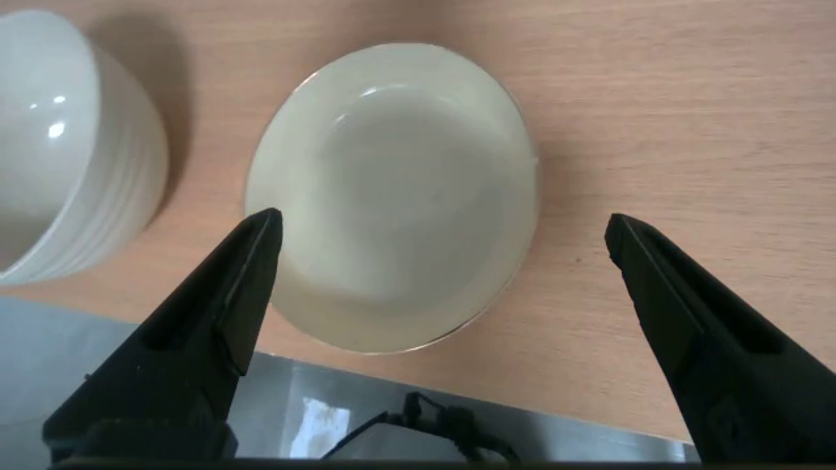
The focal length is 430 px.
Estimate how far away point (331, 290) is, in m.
0.22
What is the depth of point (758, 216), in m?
0.18
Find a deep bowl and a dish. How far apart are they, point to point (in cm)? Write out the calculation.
Deep bowl: at (65, 144), depth ≈ 29.3 cm
Dish: at (391, 196), depth ≈ 22.9 cm
Offset in the image plane ≈ 23.1 cm
Depth offset = 29.3 − 22.9 = 6.4 cm
Distance = √(offset in the image plane² + depth offset²) = √(23.1² + 6.4²) = 24.0 cm
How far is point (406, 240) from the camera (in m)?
0.22
